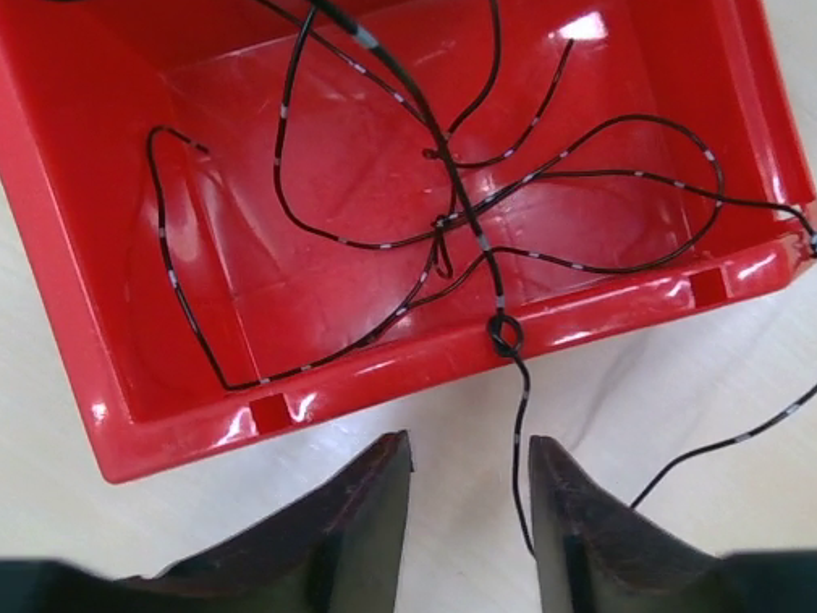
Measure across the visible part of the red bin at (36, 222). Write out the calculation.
Actual span: about 17.3 cm
Opposite edges: (23, 238), (765, 20)
Span in the image = sqrt((765 - 23)^2 + (238 - 20)^2) = 773 px
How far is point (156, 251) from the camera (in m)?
0.148
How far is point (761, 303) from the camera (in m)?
0.204
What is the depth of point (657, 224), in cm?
19.7
